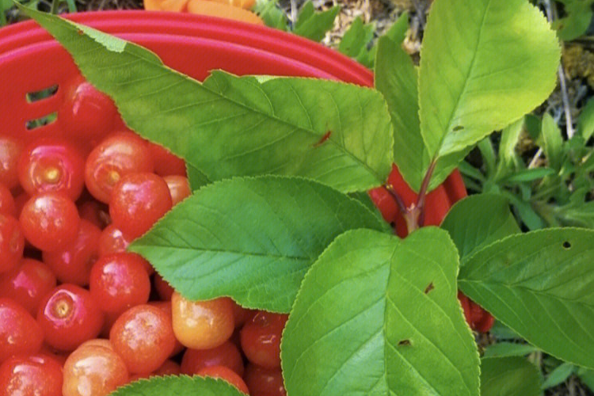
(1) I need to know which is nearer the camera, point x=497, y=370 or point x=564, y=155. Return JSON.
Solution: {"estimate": "point x=497, y=370"}
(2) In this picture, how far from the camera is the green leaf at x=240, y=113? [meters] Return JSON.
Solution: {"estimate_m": 0.357}
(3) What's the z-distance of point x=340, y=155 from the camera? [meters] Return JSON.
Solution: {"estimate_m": 0.366}
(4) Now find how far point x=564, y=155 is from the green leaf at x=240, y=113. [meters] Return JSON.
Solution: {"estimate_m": 0.225}
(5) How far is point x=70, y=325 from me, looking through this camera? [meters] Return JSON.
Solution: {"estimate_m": 0.428}
